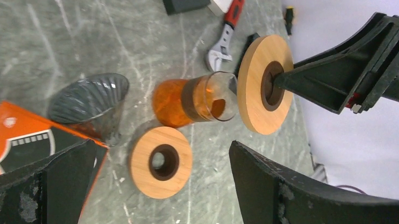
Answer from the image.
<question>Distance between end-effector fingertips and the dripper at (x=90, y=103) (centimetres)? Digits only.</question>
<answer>23.5</answer>
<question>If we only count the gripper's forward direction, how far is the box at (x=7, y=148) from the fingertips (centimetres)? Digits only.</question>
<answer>4.7</answer>
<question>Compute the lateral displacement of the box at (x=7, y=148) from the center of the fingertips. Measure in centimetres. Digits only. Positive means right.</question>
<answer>-16.9</answer>
